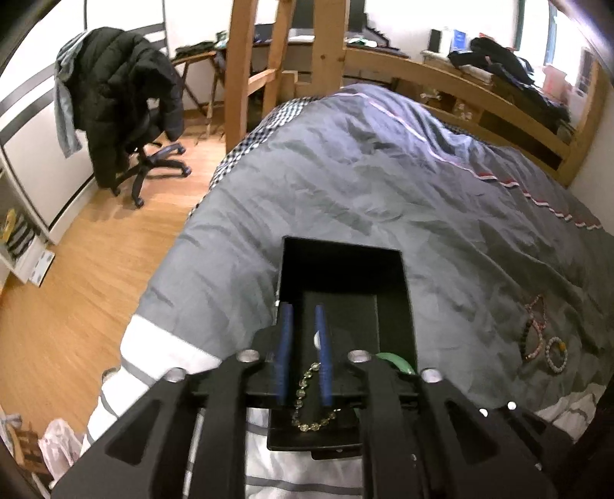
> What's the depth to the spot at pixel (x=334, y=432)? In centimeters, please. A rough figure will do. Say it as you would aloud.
Sixteen centimetres
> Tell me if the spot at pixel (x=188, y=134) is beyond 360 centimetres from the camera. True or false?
False
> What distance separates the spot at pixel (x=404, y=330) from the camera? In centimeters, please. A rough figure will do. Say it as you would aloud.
Nineteen centimetres
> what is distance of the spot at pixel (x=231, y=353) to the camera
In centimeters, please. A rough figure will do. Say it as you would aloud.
Eighteen centimetres
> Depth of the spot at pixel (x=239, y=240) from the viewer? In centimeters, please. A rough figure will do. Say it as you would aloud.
Twenty-four centimetres
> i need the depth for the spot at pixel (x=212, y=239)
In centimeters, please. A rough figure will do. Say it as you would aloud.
Twenty-three centimetres
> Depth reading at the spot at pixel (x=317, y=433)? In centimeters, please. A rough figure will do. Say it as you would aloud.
Sixteen centimetres
